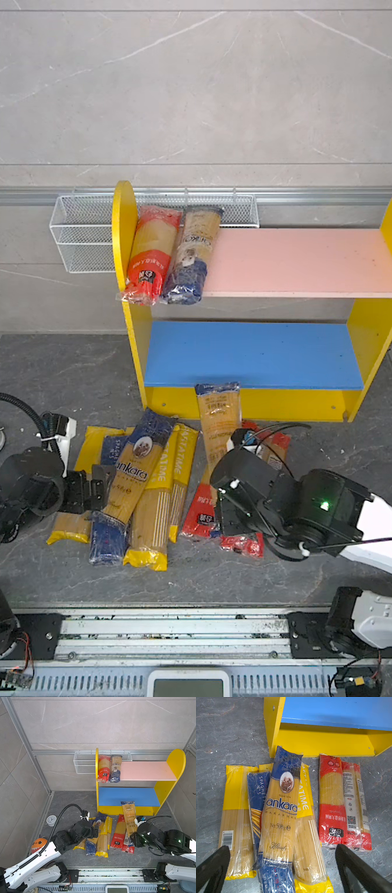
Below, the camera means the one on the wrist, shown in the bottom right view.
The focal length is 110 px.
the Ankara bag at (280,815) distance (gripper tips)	14.6 cm.
